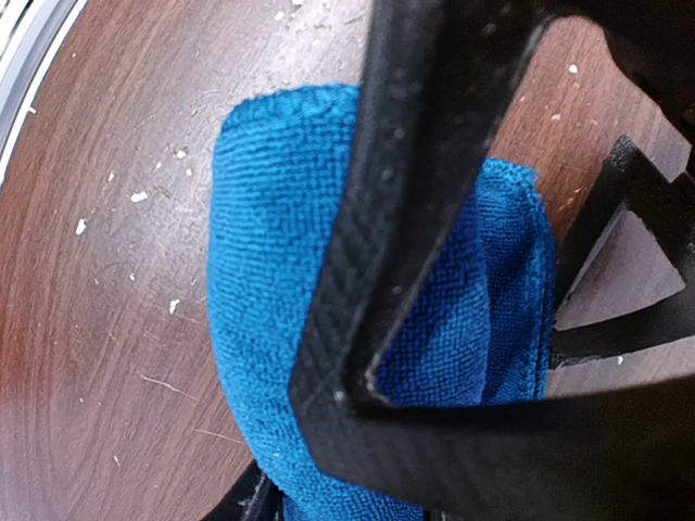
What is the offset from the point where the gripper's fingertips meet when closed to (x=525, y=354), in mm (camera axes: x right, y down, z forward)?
(50, -26, 7)

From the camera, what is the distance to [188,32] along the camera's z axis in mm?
110

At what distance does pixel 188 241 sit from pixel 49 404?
0.123 meters

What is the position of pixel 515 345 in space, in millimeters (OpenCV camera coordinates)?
(48, 26, 99)

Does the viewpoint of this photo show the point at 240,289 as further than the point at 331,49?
No

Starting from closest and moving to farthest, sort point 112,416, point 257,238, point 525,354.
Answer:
point 257,238
point 525,354
point 112,416

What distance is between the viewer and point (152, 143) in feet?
0.375

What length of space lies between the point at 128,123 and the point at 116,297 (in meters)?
0.066

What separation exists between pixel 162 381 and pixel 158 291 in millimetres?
36

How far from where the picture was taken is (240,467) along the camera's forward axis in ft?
0.408

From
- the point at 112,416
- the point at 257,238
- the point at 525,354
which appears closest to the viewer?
the point at 257,238

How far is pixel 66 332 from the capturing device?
4.88 inches

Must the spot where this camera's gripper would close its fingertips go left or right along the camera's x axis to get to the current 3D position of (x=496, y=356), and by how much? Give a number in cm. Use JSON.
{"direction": "right", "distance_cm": 4.0}

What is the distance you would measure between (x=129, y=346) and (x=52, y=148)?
0.303 feet

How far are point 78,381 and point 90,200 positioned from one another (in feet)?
0.264

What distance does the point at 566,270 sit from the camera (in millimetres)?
100

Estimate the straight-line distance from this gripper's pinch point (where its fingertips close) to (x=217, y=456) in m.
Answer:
0.068

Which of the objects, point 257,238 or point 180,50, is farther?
point 180,50

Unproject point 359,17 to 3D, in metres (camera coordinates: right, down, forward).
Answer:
(0.002, -0.081, 0.107)

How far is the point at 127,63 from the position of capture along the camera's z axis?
0.112 meters

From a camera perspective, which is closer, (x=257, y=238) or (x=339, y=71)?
(x=257, y=238)

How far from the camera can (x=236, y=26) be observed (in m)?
0.109

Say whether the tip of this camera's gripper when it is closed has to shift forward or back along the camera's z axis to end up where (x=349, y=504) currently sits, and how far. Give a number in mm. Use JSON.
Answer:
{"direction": "back", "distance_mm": 27}

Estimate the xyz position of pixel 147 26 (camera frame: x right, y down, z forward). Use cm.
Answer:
(-8.2, -9.2, 11.0)

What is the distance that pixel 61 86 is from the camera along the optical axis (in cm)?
11.4

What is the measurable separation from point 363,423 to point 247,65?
116mm

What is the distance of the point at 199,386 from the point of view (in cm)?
12.2
